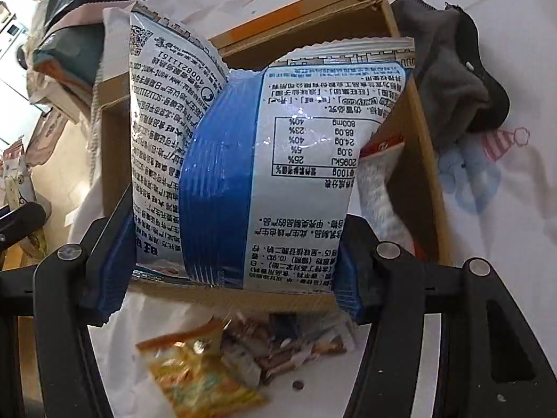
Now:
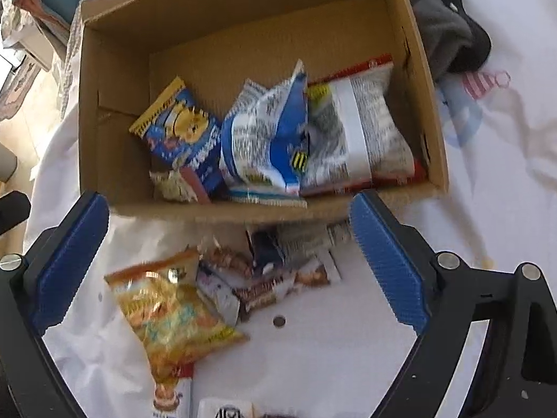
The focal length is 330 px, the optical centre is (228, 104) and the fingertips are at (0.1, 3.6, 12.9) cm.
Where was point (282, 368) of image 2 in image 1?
out of view
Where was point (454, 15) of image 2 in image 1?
[470, 75]
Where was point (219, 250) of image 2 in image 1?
[243, 322]
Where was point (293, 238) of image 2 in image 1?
[311, 312]
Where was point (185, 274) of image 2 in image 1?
[209, 345]
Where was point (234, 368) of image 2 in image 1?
out of view
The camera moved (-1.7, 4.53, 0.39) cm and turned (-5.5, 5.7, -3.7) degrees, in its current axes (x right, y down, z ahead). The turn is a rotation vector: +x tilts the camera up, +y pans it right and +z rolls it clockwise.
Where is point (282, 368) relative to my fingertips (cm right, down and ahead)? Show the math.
Same point in image 1: out of view, so can't triangulate
Depth by eye: about 18.9 cm
Right of the camera: about 4.1 cm
Down from the camera: about 20.2 cm
Offset = (right, down, depth) - fingertips = (4.1, 20.2, 18.9) - (0.1, 3.6, 12.9) = (4.0, 16.6, 6.0) cm
Between the fingers? no
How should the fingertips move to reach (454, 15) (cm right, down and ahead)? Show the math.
Same point in image 1: (470, 75)
Lens distortion: too large to triangulate
Depth by eye: about 23.2 cm
Right of the camera: about 20.0 cm
Down from the camera: about -7.9 cm
Offset = (right, down, depth) - fingertips = (20.0, -7.9, 23.2) - (0.1, 3.6, 12.9) = (19.9, -11.5, 10.3) cm
Between the fingers? no
